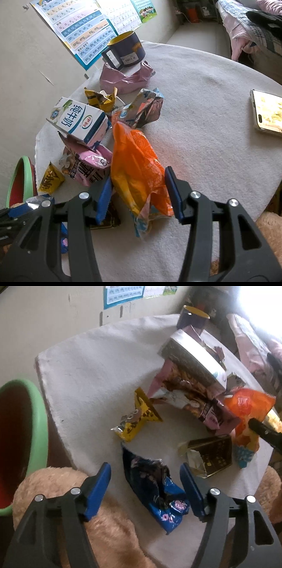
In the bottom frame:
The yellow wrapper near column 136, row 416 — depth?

roughly 149 mm

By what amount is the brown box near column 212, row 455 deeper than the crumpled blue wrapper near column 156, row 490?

roughly 49 mm

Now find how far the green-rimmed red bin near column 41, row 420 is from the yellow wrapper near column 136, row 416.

roughly 130 mm

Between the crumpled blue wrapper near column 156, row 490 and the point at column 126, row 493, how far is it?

roughly 49 mm

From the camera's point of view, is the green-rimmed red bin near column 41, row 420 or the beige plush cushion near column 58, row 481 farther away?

the green-rimmed red bin

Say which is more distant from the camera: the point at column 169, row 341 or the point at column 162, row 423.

the point at column 162, row 423

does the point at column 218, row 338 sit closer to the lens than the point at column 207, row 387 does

no

